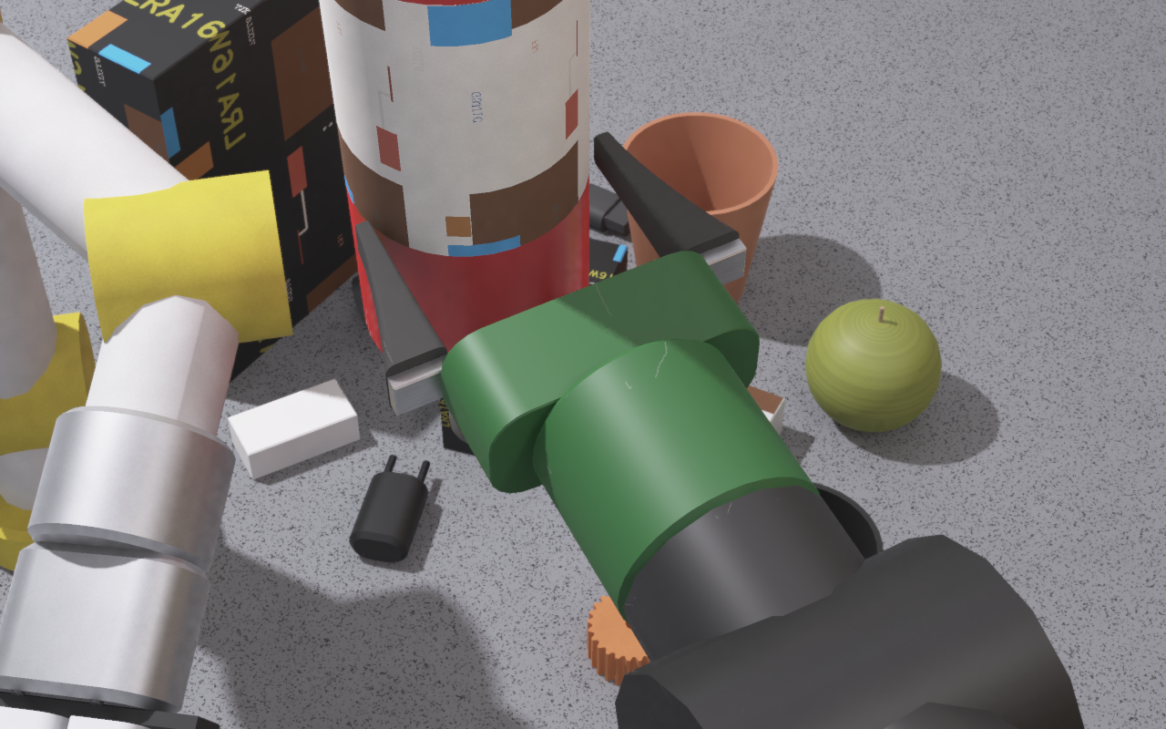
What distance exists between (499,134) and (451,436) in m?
0.461

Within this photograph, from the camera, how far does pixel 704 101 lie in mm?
1297

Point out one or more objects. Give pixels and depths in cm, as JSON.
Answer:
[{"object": "plug", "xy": [390, 514], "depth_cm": 102.0}, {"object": "box", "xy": [293, 428], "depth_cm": 106.3}]

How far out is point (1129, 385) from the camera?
111.7cm

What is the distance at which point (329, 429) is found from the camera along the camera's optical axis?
106.8cm

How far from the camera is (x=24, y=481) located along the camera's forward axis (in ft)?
3.245

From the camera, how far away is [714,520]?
22.25 inches

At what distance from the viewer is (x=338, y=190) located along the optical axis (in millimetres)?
1125

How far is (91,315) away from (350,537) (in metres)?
0.249

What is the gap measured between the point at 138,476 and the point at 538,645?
333 millimetres

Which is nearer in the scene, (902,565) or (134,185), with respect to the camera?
(902,565)

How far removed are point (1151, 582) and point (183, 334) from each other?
1.792ft

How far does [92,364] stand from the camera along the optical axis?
0.997 m

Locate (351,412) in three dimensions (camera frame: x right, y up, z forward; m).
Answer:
(-0.128, -0.026, 1.072)

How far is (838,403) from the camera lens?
3.469 ft

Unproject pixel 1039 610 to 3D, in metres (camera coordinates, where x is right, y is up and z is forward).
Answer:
(0.236, -0.127, 1.005)

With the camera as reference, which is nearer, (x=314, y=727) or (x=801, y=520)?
(x=801, y=520)
